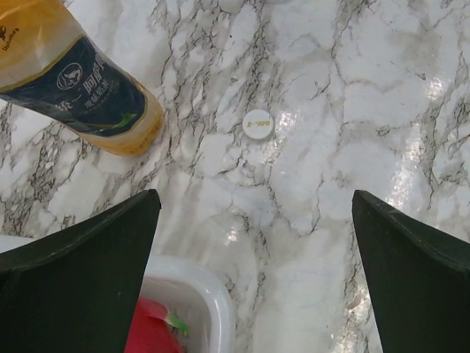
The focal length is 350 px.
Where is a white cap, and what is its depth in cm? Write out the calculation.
Position in the image: (258, 121)
Edge pixels: (242, 125), (273, 125)
Span in the image = 273 - 242 = 31 px
True span ≈ 2.8 cm
Distance = focal length · true span / span in the image = 350 · 2.8 / 31 = 31.6 cm
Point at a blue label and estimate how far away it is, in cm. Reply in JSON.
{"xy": [84, 92], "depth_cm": 21.4}
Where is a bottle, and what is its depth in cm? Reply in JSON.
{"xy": [45, 66], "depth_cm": 17.5}
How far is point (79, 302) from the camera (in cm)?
8.9
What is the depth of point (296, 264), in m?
0.30
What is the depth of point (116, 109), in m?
0.25
